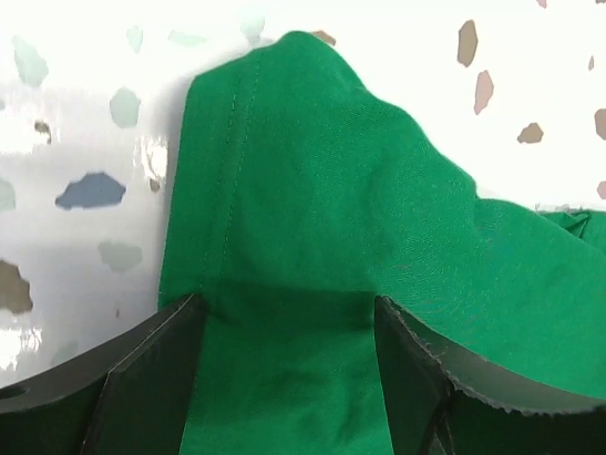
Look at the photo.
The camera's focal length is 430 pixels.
distance camera to the spot at pixel column 126, row 448: 0.086 m
measured distance the spot at pixel column 280, row 212 to the spot at pixel column 279, row 203: 0.003 m
the spot at pixel column 157, row 331 z distance from camera: 0.107 m
excess range of the spot at pixel column 388, row 275 relative to the spot at pixel column 60, row 323: 0.043 m
closer to camera (the spot at pixel column 279, row 203 vs the spot at pixel column 439, row 71): the spot at pixel column 279, row 203
depth at the spot at pixel column 280, row 212: 0.157 m
